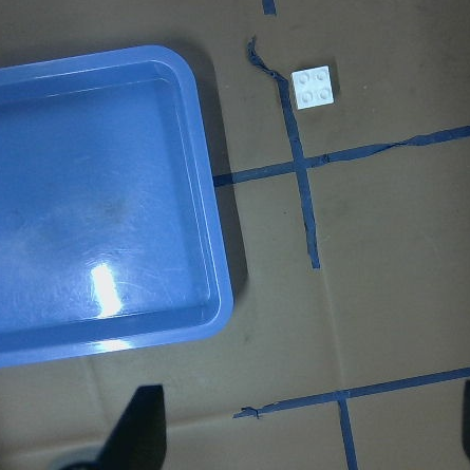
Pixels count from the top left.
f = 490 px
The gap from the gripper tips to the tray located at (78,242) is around 37 cm.
